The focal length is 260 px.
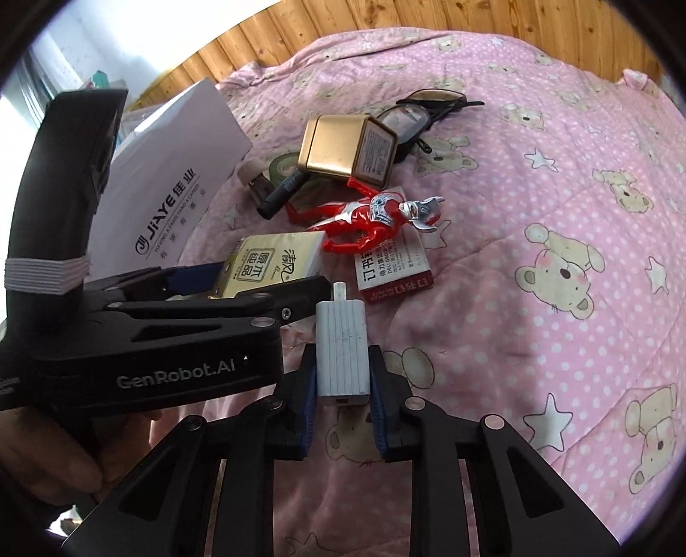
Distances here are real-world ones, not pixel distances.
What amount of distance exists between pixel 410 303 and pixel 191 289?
13.7cm

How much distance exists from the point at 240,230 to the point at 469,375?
200 millimetres

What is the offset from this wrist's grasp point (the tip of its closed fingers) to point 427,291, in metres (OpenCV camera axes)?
(0.044, -0.033, 0.003)

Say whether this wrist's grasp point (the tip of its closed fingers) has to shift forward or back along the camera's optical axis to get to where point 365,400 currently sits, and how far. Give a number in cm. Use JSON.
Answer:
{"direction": "back", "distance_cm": 2.8}

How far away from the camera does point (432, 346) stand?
0.118 m

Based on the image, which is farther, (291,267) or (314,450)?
(291,267)

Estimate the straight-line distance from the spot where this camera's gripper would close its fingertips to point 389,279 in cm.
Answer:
4.5

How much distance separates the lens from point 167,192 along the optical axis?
0.694ft

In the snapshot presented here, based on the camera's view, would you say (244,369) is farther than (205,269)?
No

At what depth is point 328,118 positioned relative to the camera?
15.7cm

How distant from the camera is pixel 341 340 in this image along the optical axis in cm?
10.6

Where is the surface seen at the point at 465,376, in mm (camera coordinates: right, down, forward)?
(58, 42, 106)

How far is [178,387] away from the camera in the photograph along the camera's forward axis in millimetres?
62

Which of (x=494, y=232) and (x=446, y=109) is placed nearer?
(x=494, y=232)

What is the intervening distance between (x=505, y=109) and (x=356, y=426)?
311mm

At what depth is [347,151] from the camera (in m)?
0.152

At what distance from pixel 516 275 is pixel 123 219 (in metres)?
0.298

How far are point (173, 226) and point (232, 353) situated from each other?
222mm

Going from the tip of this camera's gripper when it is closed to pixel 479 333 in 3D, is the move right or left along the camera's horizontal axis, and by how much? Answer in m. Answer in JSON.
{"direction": "right", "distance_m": 0.066}

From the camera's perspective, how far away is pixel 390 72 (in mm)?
312

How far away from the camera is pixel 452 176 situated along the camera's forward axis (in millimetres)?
167

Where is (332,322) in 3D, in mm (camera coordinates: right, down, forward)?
(-3, 16, 111)

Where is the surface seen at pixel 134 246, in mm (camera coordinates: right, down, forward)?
(-189, -34, 187)

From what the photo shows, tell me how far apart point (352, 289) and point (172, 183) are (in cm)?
21.5

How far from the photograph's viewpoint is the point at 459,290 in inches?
4.98

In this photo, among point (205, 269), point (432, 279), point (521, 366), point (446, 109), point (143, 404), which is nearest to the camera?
point (143, 404)

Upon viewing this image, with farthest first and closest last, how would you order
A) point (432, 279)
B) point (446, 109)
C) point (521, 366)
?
point (446, 109) > point (432, 279) > point (521, 366)
